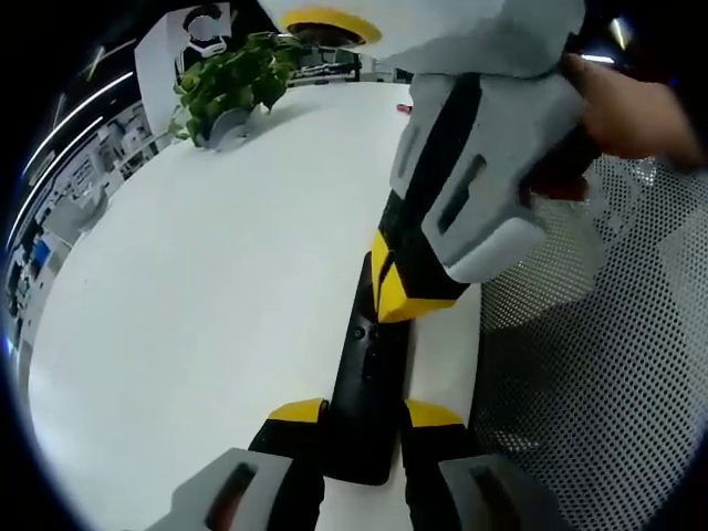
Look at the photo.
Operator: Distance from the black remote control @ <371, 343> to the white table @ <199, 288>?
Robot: 16.5 centimetres.
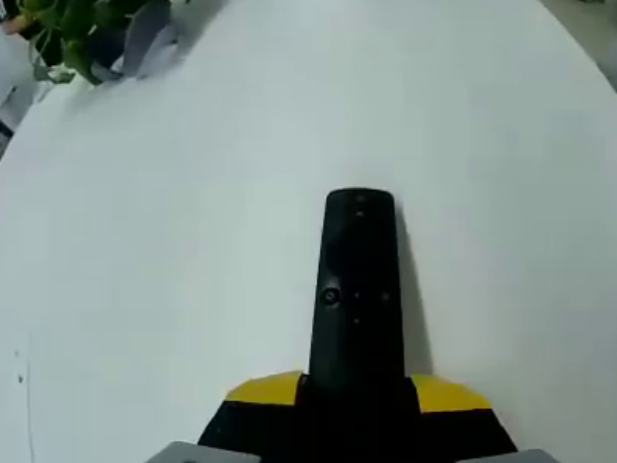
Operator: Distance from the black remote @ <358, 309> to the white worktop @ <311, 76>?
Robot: 19.9 centimetres.
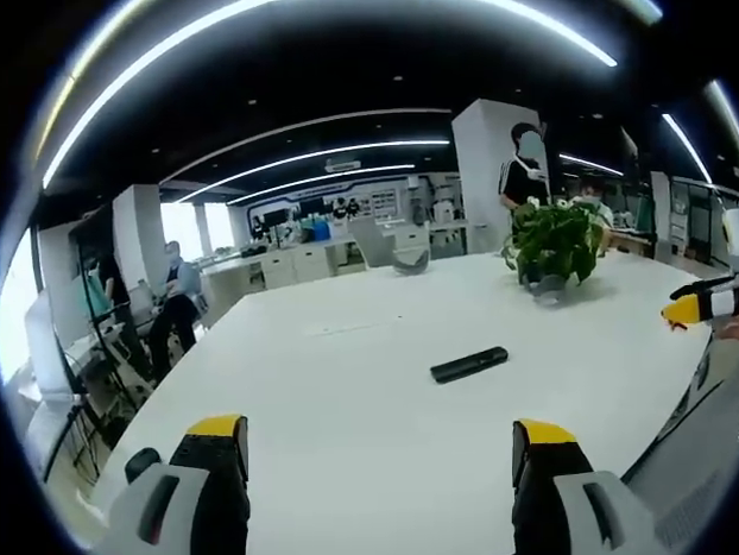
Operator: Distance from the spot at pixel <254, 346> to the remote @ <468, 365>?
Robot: 54.2 centimetres.
